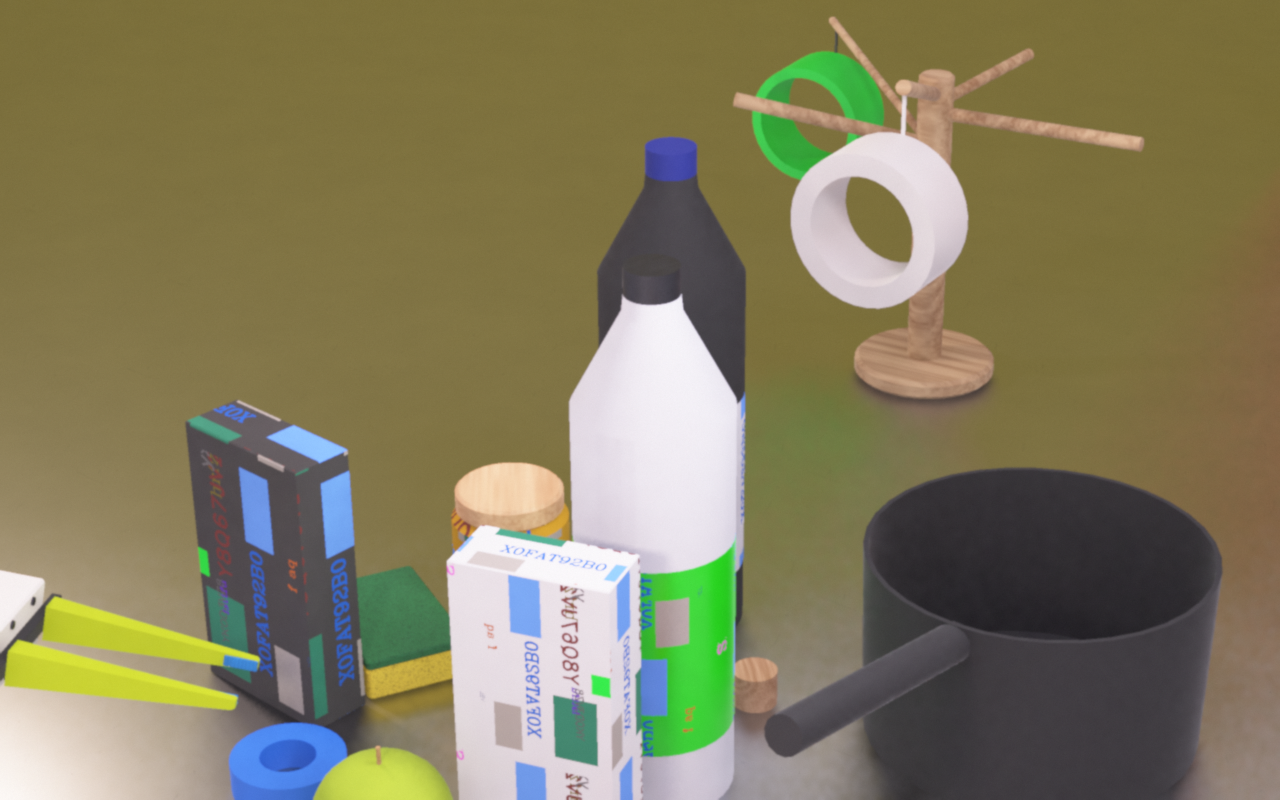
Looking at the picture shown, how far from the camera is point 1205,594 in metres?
1.380

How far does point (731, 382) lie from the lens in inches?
56.35

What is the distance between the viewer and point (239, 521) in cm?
139.2

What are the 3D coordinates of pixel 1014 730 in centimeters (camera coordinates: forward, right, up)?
(130.4, 20.2, -17.8)

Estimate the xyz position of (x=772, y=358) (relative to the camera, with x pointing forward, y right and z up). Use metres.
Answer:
(1.868, 0.102, 0.032)

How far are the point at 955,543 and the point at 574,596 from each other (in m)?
0.345

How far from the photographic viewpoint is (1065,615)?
1.485m

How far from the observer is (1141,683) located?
129.8cm

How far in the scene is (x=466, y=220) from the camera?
213.1 centimetres

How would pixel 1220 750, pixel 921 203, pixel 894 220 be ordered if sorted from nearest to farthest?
pixel 1220 750
pixel 921 203
pixel 894 220

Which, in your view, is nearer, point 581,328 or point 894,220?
point 581,328

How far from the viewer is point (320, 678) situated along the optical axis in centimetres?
140.1

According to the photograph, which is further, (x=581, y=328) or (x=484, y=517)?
(x=581, y=328)

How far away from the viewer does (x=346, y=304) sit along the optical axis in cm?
196.9

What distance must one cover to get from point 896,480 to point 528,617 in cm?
52.7

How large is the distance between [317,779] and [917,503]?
0.386 meters

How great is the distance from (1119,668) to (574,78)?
4.341 ft
